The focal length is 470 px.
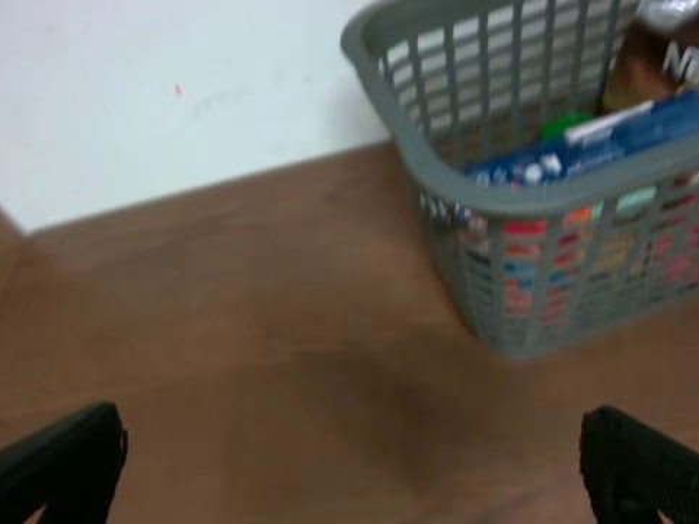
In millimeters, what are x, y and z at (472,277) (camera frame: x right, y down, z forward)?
(96, 12, 370)

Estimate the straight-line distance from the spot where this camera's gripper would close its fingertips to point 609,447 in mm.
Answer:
48

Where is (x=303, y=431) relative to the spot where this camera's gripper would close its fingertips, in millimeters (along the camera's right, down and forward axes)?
(-47, 140, 390)

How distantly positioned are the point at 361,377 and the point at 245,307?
18.8cm

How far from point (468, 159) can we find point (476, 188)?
1.060ft

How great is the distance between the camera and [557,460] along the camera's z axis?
0.417 m

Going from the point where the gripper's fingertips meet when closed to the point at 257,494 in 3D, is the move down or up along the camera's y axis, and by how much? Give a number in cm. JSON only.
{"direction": "down", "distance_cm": 19.1}

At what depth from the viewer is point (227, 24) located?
23.59 inches

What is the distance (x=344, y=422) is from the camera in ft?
1.583

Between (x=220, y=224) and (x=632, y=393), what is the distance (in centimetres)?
57.0

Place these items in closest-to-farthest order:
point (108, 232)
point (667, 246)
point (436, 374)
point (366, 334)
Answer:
point (667, 246) < point (436, 374) < point (366, 334) < point (108, 232)

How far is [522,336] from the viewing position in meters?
0.414

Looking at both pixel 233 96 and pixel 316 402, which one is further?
pixel 233 96

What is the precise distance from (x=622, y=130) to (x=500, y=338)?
0.215 meters

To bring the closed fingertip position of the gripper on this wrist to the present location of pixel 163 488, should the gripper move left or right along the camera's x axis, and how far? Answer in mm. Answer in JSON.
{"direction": "left", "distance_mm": 189}

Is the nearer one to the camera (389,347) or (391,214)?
(389,347)

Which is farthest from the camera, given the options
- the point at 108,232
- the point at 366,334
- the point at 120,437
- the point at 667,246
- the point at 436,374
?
the point at 108,232

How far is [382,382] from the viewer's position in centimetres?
50.1

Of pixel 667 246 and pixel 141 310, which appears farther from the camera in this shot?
pixel 141 310

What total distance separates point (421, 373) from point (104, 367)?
15.67 inches

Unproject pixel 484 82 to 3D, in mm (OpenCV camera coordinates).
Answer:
(143, -191, 501)

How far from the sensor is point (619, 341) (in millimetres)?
472

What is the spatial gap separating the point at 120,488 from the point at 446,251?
41.4cm

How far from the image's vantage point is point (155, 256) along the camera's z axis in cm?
70.6

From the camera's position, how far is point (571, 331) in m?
0.444

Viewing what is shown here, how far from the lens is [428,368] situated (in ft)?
1.641

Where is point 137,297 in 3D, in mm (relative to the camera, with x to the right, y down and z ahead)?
(-297, 50, 661)
